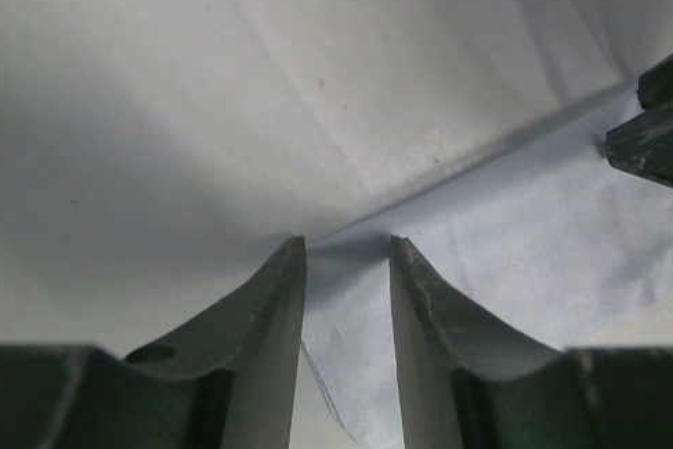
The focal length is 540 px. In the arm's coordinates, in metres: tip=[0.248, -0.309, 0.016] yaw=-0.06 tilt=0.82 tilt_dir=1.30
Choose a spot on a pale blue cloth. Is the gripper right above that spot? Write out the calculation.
Pale blue cloth: at (527, 236)
Spot straight below the gripper: (341, 232)
Error right in the picture ~ 0.058 m
Error up in the picture ~ -0.006 m
Picture right, in the arm's axes = (cos(yaw), sin(yaw)) = (cos(-0.06), sin(-0.06)) = (0.998, -0.060)
Picture up, in the arm's axes = (-sin(yaw), cos(yaw)) = (0.060, 0.998)
Move = error right * picture right + error up * picture up = 0.058 * (0.998, -0.060) + (-0.006) * (0.060, 0.998) = (0.058, -0.009) m
Goal = tip + move = (0.248, -0.309) + (0.058, -0.009) = (0.306, -0.318) m
Distance to move = sqrt(0.058**2 + (-0.009)**2) = 0.059 m
Lined up (within 0.02 m)? 0.059 >= 0.02, so no
